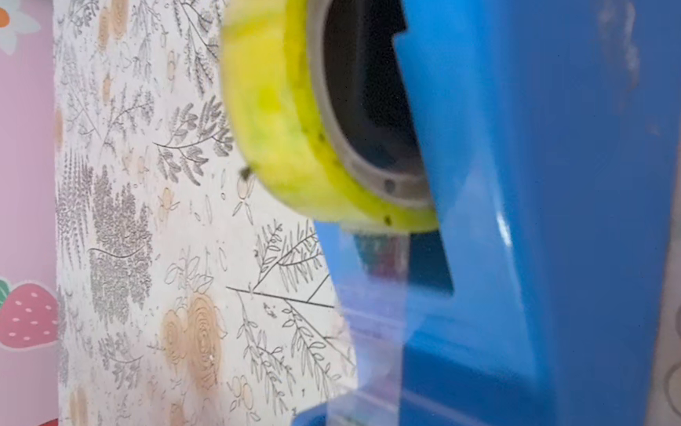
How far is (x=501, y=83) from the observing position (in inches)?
2.38

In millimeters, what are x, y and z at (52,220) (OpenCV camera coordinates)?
(-305, 10, 620)

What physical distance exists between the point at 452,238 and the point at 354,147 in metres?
0.018

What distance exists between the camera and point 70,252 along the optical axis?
50.0 cm

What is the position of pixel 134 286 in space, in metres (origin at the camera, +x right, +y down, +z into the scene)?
(-0.124, 0.044, 0.344)

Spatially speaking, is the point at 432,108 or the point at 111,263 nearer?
the point at 432,108

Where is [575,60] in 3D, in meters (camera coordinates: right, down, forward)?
(0.030, -0.018, 0.065)

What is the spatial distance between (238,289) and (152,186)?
4.59 inches

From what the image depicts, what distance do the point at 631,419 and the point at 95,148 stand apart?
0.415m

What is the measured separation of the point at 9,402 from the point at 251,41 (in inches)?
26.05

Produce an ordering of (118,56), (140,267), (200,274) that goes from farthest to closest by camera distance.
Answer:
(118,56), (140,267), (200,274)

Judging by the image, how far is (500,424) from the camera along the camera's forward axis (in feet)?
0.254

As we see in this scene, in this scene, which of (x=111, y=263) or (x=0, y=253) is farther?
(x=0, y=253)

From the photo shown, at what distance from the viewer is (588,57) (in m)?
0.067

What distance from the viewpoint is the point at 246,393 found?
21.5 centimetres

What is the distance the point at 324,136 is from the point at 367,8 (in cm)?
1.7

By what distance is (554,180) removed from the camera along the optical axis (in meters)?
0.065

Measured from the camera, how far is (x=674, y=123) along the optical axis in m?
0.079

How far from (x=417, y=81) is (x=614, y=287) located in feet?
0.135

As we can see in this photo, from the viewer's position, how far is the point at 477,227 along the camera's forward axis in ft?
0.224

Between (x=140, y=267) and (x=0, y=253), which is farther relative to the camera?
(x=0, y=253)

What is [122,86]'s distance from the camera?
361mm

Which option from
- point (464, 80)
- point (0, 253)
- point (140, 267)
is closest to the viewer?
point (464, 80)
